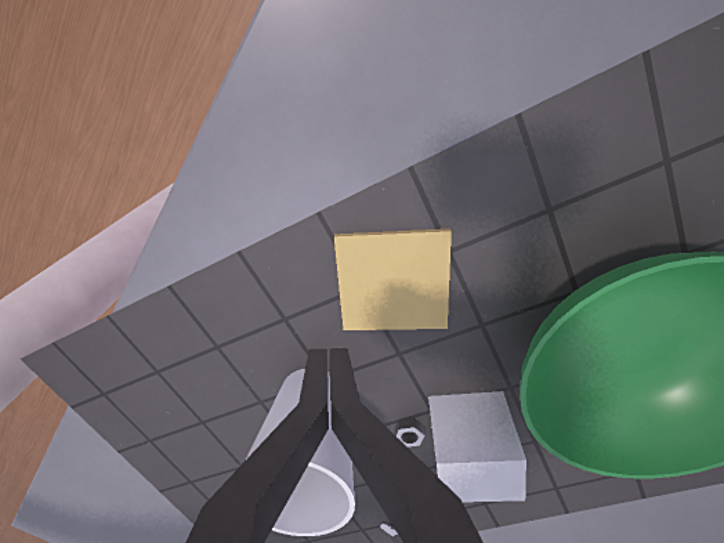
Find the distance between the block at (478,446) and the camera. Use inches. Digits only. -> 10.5
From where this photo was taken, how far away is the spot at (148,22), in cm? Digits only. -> 103.6
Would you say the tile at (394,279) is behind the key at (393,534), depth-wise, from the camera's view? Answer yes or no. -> no
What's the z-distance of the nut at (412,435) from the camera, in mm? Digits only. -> 327
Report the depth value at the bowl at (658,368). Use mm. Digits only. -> 285
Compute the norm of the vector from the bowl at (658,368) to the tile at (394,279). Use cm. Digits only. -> 17.8
